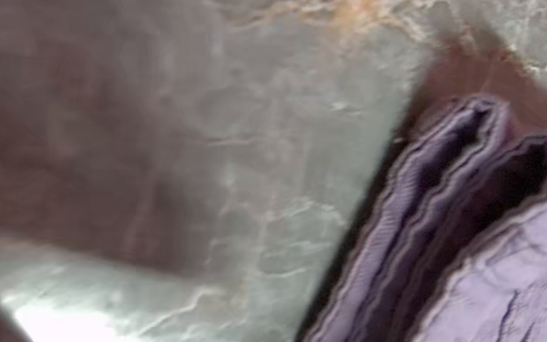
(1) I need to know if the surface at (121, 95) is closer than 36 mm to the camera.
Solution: Nope.
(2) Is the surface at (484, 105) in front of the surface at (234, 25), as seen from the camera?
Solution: Nope.
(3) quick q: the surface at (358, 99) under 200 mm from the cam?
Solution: Yep.
